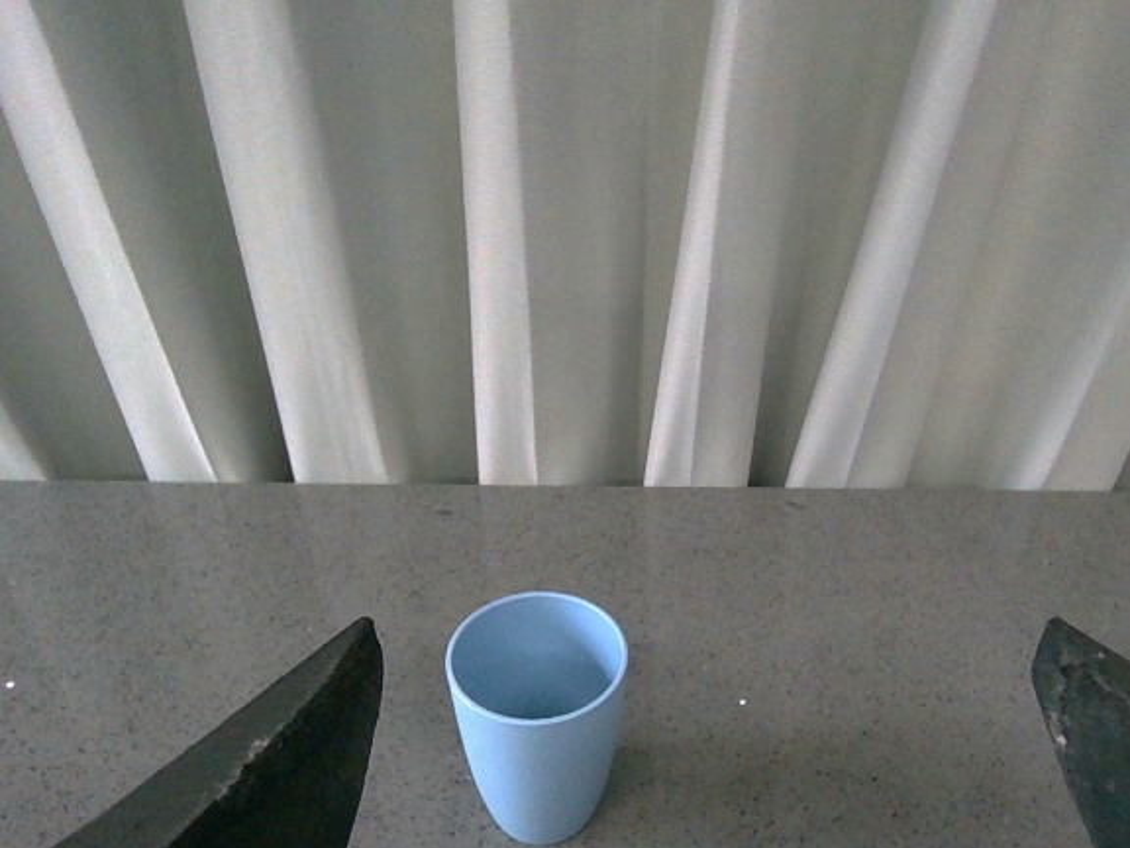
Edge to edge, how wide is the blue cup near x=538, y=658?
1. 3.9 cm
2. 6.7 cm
2
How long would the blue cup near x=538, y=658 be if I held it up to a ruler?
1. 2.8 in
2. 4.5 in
2
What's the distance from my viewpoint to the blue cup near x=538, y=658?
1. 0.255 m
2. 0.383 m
2
